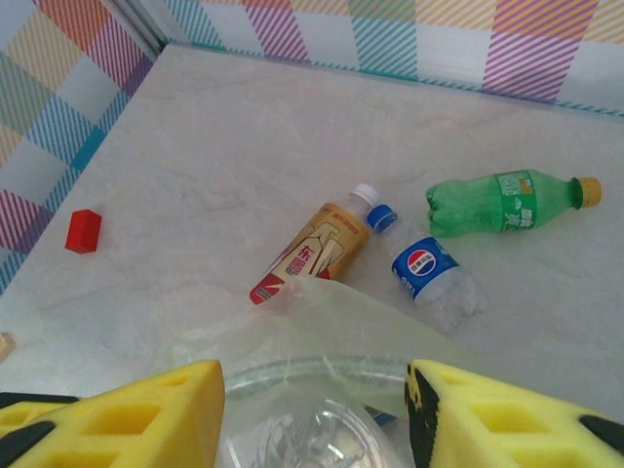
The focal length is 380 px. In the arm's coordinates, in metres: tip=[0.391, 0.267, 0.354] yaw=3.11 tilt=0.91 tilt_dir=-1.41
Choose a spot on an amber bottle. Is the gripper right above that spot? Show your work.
Amber bottle: at (312, 253)
Going straight down, the gripper lands at: (392, 401)
Error right in the picture ≈ -0.067 m
Error up in the picture ≈ 0.142 m
Picture right, in the arm's axes = (cos(yaw), sin(yaw)) = (cos(3.11), sin(3.11)) = (-1.000, 0.032)
Picture up, in the arm's axes = (-sin(yaw), cos(yaw)) = (-0.032, -1.000)
Move = error right · picture right + error up · picture up = -0.067 · (-1.000, 0.032) + 0.142 · (-0.032, -1.000) = (0.062, -0.144) m
Target = tip + move = (0.391, 0.267) + (0.062, -0.144) = (0.453, 0.123) m
Length of the move = √(0.062² + (-0.144)²) = 0.157 m
Lined up (within 0.02 m)? 0.157 ≥ 0.02, so no
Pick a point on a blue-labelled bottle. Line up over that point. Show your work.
Blue-labelled bottle: at (429, 274)
Going straight down, the gripper lands at: (392, 401)
Error right in the picture ≈ 0.048 m
Error up in the picture ≈ 0.111 m
Picture right, in the arm's axes = (cos(yaw), sin(yaw)) = (cos(3.11), sin(3.11)) = (-1.000, 0.032)
Picture up, in the arm's axes = (-sin(yaw), cos(yaw)) = (-0.032, -1.000)
Move = error right · picture right + error up · picture up = 0.048 · (-1.000, 0.032) + 0.111 · (-0.032, -1.000) = (-0.052, -0.109) m
Target = tip + move = (0.391, 0.267) + (-0.052, -0.109) = (0.339, 0.158) m
Length of the move = √((-0.052)² + (-0.109)²) = 0.121 m
Lined up to begin with (within 0.02 m)? 0.121 ≥ 0.02, so no
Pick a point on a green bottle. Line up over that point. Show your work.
Green bottle: at (502, 202)
Going straight down, the gripper lands at: (392, 401)
Error right in the picture ≈ 0.126 m
Error up in the picture ≈ 0.176 m
Picture right, in the arm's axes = (cos(yaw), sin(yaw)) = (cos(3.11), sin(3.11)) = (-1.000, 0.032)
Picture up, in the arm's axes = (-sin(yaw), cos(yaw)) = (-0.032, -1.000)
Move = error right · picture right + error up · picture up = 0.126 · (-1.000, 0.032) + 0.176 · (-0.032, -1.000) = (-0.132, -0.172) m
Target = tip + move = (0.391, 0.267) + (-0.132, -0.172) = (0.259, 0.095) m
Length of the move = √((-0.132)² + (-0.172)²) = 0.217 m
Lined up to begin with (within 0.02 m)? 0.217 ≥ 0.02, so no
